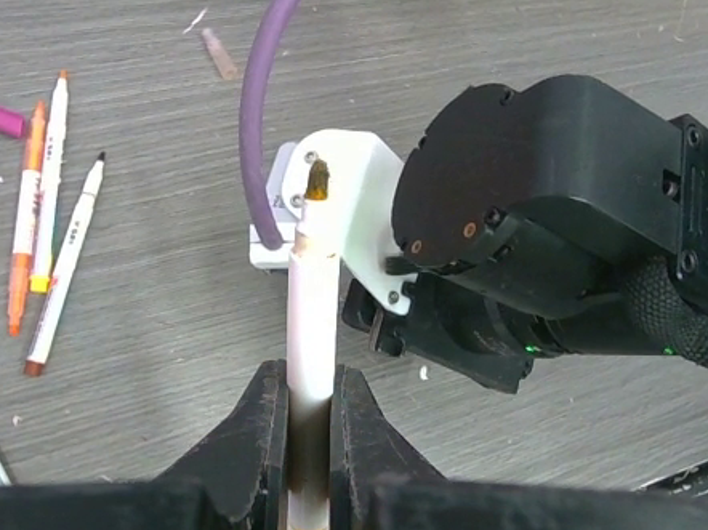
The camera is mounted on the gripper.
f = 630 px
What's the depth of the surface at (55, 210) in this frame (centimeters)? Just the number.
34.6

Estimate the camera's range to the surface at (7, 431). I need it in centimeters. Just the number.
31.5

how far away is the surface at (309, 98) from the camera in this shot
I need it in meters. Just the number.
0.422

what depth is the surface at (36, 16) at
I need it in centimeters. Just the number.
37.7

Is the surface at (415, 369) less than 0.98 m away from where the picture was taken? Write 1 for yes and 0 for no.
1

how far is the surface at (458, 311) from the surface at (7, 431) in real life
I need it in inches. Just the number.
9.5

